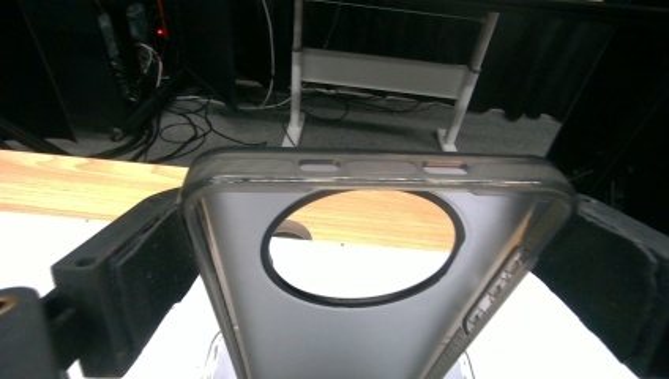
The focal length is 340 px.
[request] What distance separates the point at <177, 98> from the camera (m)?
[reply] 1.84
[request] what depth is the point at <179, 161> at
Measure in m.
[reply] 1.46
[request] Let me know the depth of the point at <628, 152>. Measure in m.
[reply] 0.98
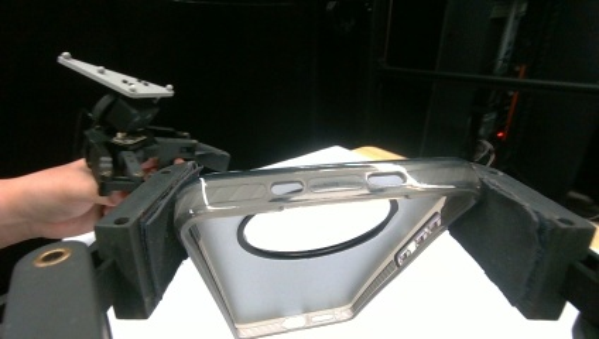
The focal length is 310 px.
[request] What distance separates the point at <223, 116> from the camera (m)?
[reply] 1.22
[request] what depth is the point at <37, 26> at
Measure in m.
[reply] 0.81
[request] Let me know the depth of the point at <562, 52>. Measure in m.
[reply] 1.55
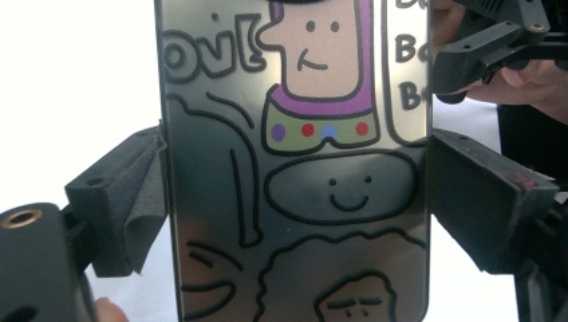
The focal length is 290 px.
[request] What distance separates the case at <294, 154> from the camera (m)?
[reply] 0.08
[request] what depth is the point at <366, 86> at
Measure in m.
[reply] 0.08
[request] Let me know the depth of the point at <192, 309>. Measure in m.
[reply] 0.08
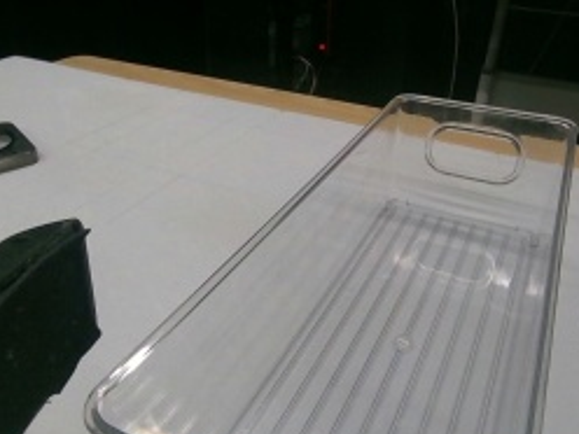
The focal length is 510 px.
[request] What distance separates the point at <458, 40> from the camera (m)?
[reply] 1.63
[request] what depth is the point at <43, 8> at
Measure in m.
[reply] 1.44
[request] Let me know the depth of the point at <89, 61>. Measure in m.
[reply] 0.72
